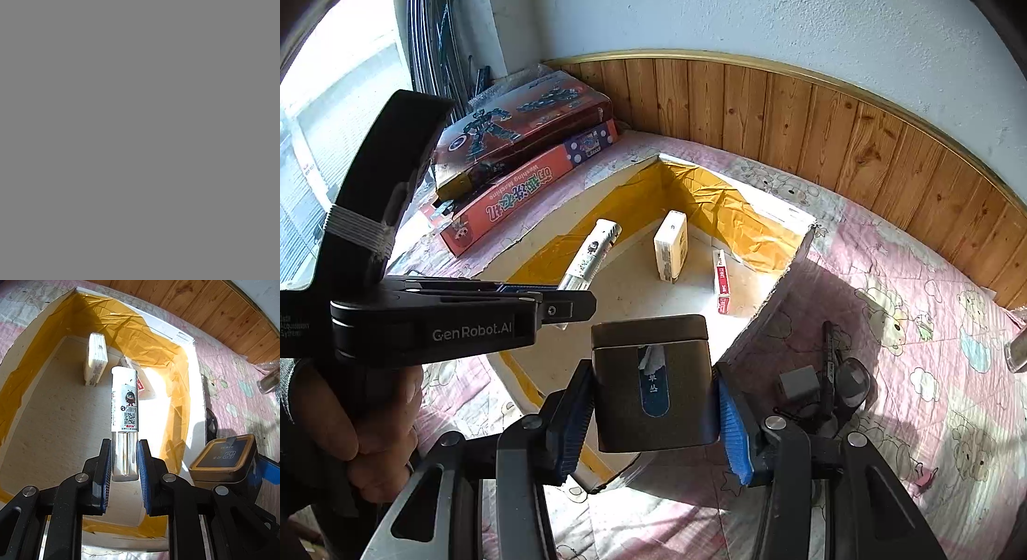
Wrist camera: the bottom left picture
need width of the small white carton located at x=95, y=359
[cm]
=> ~3 centimeters
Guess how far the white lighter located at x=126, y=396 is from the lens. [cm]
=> ~12 centimeters
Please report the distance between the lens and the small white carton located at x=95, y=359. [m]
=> ~0.23 meters
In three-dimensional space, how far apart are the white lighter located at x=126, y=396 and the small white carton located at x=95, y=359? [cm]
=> ~13 centimeters
